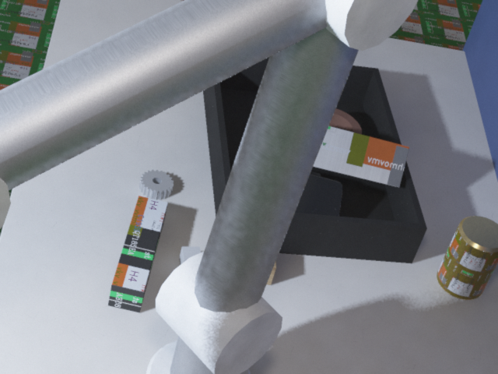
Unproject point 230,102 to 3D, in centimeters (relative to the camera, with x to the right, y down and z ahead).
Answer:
(-3.1, -14.5, 185.5)

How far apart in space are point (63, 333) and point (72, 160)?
1.126 feet

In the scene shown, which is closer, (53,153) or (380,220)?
(53,153)

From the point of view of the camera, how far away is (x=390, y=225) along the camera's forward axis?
159.0cm

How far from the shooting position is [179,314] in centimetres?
125.2

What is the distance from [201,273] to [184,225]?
390 mm

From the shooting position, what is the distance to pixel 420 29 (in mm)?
3912

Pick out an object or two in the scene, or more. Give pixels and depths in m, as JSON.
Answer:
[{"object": "box", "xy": [362, 157], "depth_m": 1.640}, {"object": "gear", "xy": [156, 185], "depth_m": 1.639}]

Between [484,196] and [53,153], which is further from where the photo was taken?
[484,196]

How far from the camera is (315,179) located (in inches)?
64.58

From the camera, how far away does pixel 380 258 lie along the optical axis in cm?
163.6

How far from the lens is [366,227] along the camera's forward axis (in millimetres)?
1589

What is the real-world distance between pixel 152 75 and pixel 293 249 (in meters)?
0.72

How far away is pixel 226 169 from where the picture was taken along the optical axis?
160.9 centimetres

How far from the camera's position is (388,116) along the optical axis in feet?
5.89

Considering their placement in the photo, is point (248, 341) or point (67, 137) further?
point (248, 341)

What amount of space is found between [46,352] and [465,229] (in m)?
0.62

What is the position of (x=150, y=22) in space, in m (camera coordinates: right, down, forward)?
(-0.086, -0.143, 0.943)
